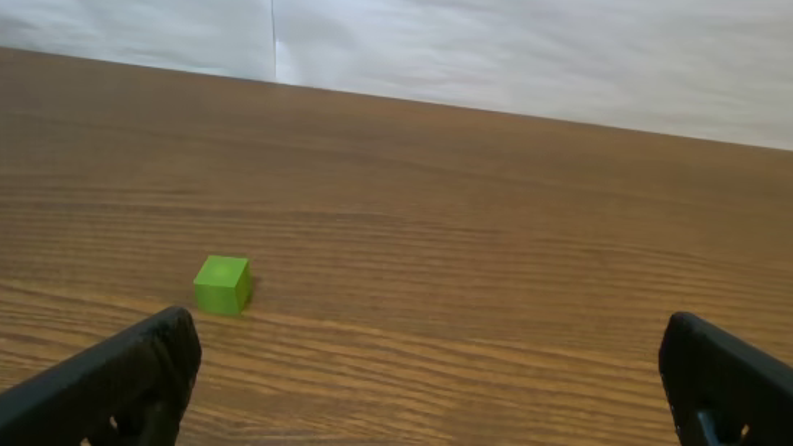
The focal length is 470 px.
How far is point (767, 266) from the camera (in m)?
0.411
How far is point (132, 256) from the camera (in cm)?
34.2
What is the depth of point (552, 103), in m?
0.630
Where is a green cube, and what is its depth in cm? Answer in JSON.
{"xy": [221, 280], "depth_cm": 30.2}
